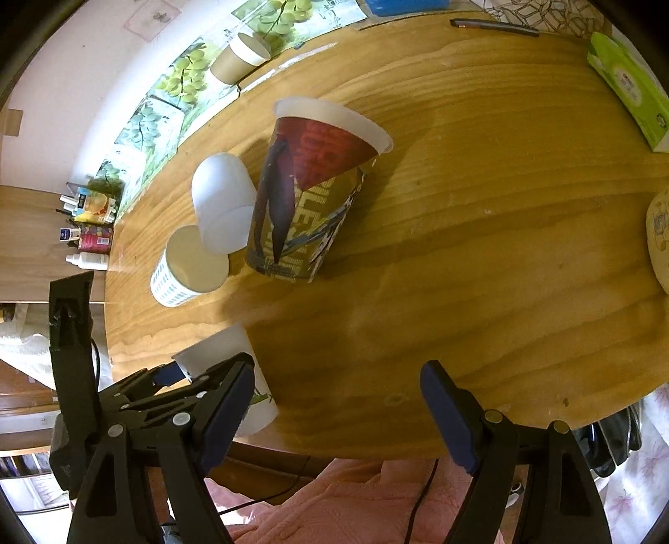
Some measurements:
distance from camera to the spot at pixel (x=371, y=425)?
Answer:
Somewhere near 18.6 cm.
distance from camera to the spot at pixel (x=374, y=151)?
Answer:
Somewhere near 13.8 cm.
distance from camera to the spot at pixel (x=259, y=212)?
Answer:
Somewhere near 15.3 cm.
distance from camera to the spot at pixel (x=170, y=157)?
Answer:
Somewhere near 33.6 cm.
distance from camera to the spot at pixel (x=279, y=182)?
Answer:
Somewhere near 13.9 cm.
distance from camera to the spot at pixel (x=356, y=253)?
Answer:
Somewhere near 19.5 cm.
